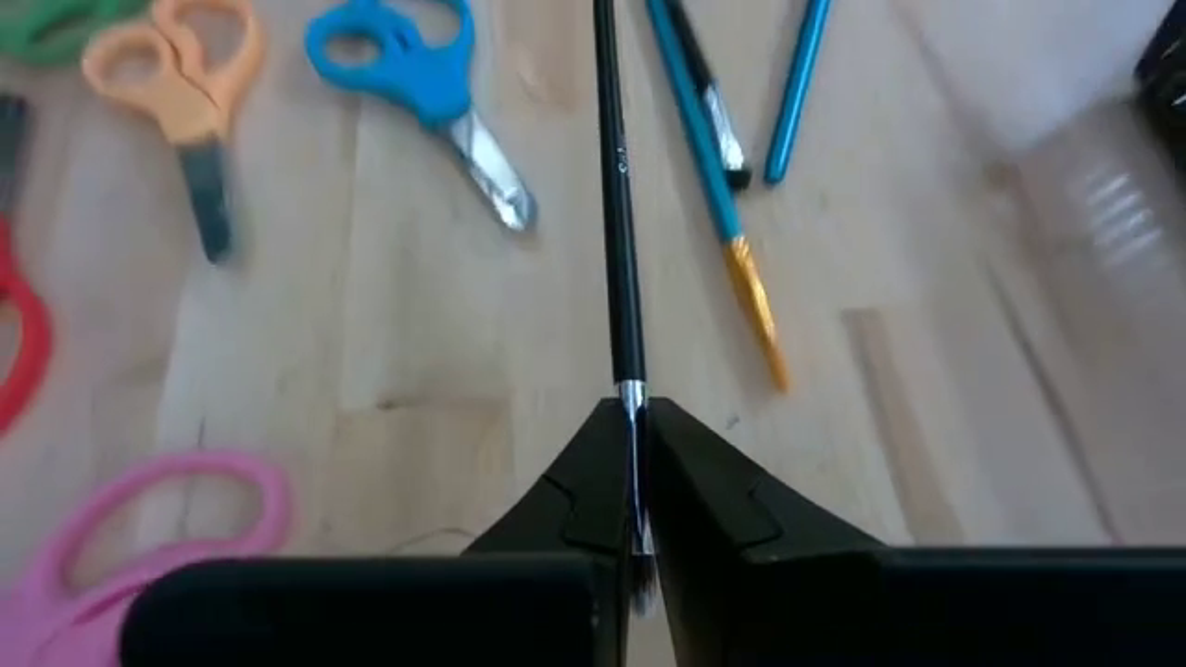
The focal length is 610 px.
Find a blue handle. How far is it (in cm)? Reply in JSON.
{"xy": [417, 73], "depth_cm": 19.0}
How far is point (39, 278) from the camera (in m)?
0.17
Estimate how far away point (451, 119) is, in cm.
18.4
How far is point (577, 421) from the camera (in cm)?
15.2
